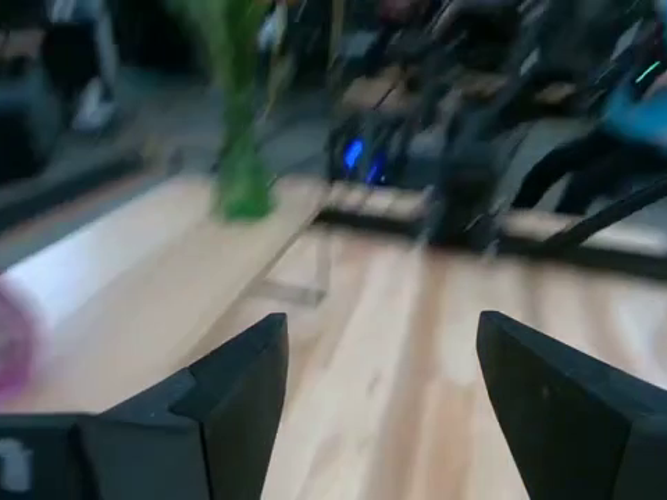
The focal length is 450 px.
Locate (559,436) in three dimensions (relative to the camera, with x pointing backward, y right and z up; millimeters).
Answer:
(-72, 37, -31)

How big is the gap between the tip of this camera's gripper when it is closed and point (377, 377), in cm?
39.2

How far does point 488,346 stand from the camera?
0.10m

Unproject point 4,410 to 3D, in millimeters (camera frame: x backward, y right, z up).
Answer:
(-255, -185, -90)

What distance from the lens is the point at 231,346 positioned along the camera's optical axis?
0.278 ft

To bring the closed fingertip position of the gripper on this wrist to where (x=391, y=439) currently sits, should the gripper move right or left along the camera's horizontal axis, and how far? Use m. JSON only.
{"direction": "right", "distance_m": 0.040}

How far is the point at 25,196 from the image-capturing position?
2.77m

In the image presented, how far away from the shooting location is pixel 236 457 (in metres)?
0.07

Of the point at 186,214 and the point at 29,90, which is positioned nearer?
the point at 186,214

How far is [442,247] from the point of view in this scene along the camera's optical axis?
729 millimetres

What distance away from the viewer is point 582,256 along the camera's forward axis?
68.7 cm

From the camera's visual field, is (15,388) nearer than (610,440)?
No

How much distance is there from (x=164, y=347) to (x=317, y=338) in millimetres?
254

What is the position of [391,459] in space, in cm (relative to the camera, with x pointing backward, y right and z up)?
(-39.5, 5.1, -18.6)

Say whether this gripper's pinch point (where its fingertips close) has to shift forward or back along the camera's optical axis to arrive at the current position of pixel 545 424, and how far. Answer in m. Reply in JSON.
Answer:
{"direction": "back", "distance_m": 0.033}

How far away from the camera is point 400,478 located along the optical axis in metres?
0.38

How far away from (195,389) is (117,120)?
15.025ft

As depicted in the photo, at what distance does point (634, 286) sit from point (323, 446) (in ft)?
1.73

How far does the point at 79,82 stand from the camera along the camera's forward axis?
379.2 cm

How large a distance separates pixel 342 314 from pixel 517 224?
1.299 ft

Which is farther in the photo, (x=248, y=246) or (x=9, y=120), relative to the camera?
(x=9, y=120)

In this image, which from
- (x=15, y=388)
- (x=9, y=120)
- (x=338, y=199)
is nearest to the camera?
(x=15, y=388)

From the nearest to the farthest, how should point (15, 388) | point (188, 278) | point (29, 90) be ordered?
point (15, 388) < point (188, 278) < point (29, 90)

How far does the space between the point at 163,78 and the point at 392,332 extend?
5.16 m

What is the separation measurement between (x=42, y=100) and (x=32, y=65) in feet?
0.80

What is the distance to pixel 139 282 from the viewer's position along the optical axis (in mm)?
365

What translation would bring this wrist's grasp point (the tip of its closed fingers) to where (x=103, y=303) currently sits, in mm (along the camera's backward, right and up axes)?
(-231, -186, -20)
